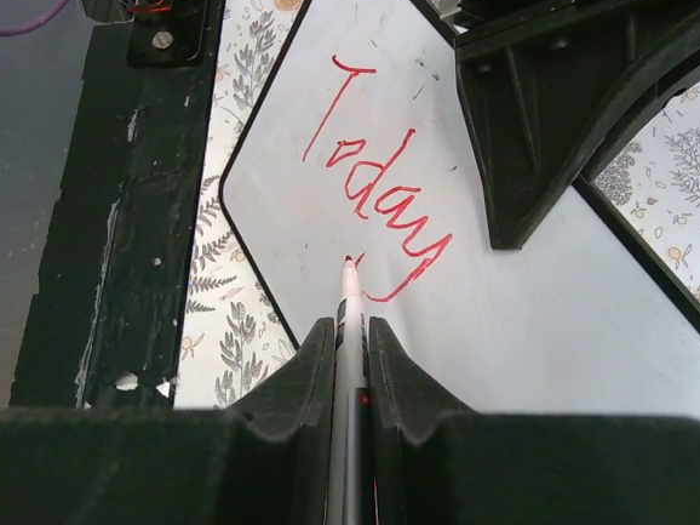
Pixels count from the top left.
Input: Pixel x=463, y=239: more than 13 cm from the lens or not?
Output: Yes.
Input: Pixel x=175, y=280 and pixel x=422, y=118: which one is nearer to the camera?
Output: Pixel x=422, y=118.
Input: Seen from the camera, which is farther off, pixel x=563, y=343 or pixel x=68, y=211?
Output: Pixel x=68, y=211.
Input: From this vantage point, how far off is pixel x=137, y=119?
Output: Around 41.4 cm.
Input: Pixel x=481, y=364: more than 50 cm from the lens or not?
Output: No.
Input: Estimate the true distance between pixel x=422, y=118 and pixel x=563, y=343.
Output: Around 11.8 cm.
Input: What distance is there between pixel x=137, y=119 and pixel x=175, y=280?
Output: Around 15.7 cm.
